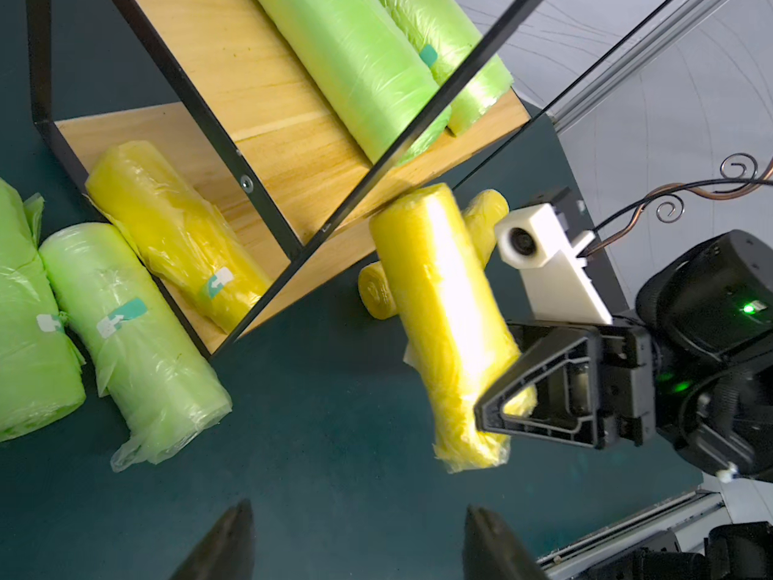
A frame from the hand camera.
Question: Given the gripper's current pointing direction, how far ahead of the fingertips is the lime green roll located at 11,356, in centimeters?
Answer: Approx. 10.8 centimeters

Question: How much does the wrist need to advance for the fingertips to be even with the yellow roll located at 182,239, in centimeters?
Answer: Approx. 18.8 centimeters

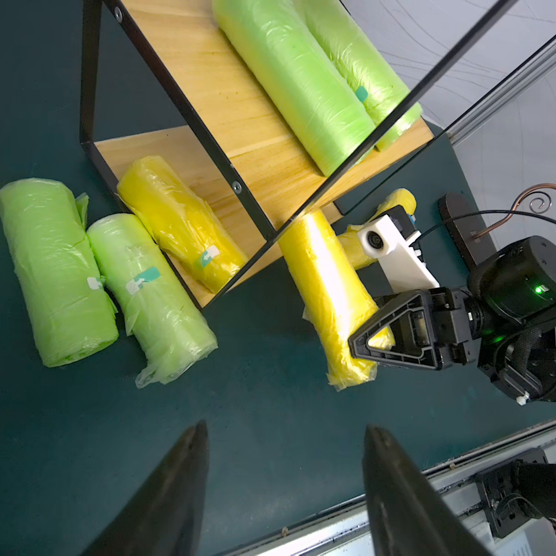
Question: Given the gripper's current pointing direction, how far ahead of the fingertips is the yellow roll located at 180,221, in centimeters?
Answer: Approx. 20.6 centimeters

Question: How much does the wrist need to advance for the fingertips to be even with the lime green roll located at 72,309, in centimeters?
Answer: Approx. 12.5 centimeters

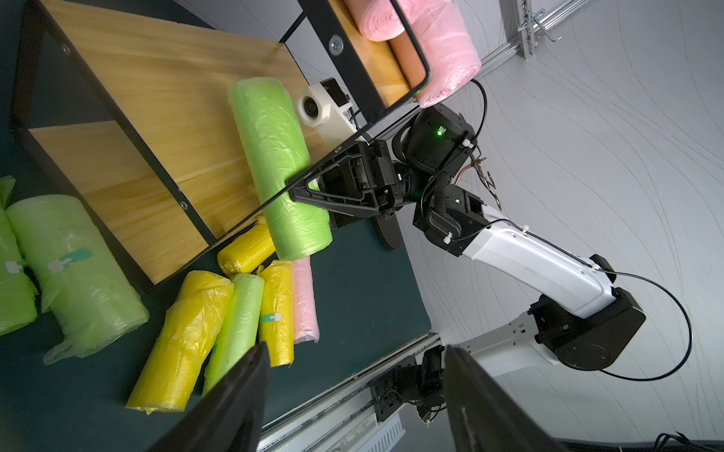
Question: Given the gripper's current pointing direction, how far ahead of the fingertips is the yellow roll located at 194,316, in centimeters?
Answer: Approx. 14.5 centimeters

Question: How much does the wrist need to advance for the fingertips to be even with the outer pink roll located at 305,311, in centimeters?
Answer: Approx. 23.7 centimeters

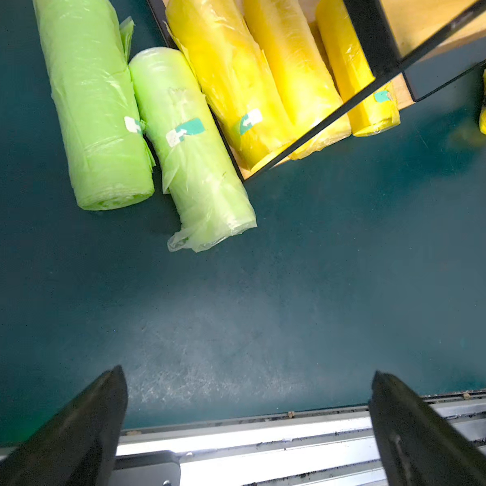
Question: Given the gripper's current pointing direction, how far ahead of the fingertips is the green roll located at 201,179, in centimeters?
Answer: Approx. 12.9 centimeters

